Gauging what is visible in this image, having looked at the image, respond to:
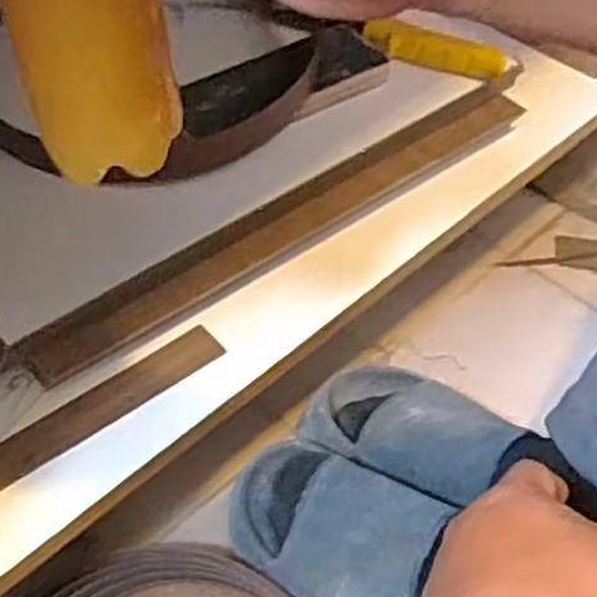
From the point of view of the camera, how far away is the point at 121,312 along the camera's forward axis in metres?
0.54

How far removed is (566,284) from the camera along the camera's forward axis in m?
0.85

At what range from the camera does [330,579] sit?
0.55 m

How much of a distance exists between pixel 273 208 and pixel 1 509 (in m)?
0.27

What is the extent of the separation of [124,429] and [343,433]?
0.645 feet

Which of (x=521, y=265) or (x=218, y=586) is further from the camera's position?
(x=521, y=265)

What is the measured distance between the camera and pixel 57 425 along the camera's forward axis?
496 mm

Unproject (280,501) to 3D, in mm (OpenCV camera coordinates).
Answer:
(-12, 144, 598)

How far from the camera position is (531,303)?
0.83m

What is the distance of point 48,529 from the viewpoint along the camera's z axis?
17.85 inches

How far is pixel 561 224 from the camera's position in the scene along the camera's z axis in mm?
898

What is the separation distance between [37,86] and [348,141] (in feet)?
1.23

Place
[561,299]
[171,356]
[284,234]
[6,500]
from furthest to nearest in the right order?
1. [561,299]
2. [284,234]
3. [171,356]
4. [6,500]

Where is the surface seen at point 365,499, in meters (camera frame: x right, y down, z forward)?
(0.043, 0.130, 0.556)

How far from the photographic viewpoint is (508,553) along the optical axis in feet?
1.06

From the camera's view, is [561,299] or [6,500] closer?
[6,500]

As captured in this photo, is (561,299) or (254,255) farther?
(561,299)

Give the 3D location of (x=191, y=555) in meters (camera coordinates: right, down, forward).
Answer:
(-0.075, 0.181, 0.585)

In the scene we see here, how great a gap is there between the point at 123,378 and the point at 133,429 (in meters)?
0.04

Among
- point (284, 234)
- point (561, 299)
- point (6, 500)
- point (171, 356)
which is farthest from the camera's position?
point (561, 299)

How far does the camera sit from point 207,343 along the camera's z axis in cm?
55.9

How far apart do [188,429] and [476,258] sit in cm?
42.7

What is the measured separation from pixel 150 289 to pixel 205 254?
45 millimetres
